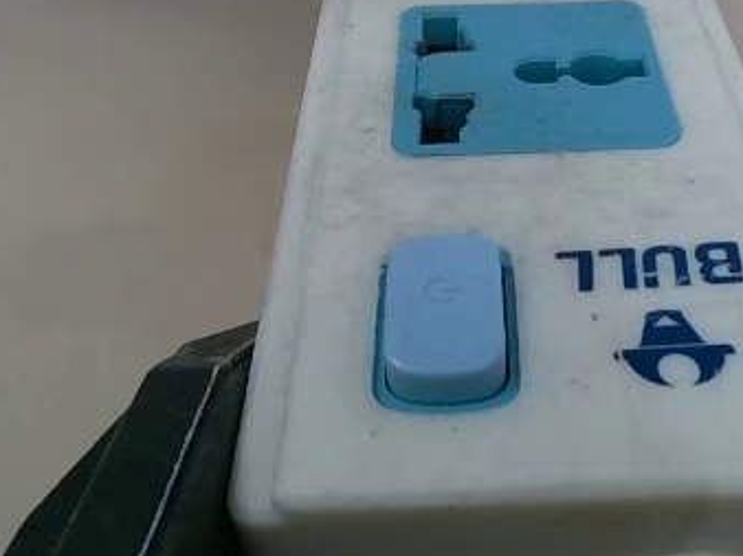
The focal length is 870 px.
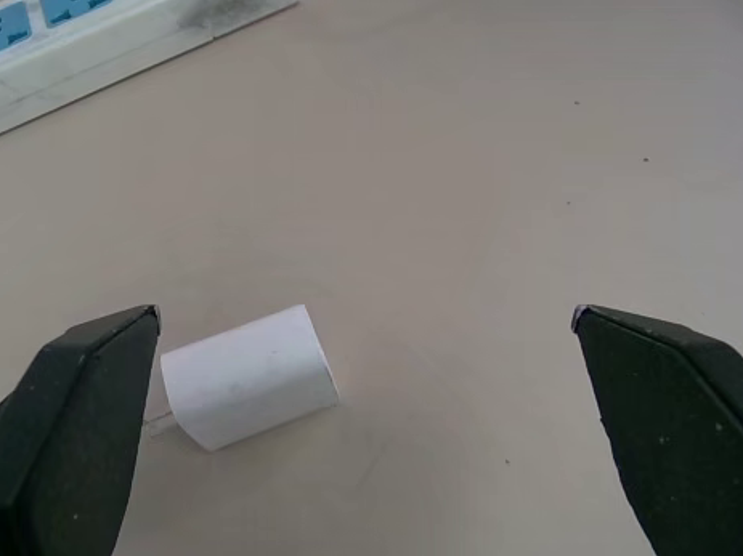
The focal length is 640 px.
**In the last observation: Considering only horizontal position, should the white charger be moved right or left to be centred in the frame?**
right

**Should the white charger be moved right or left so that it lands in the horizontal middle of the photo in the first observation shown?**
left

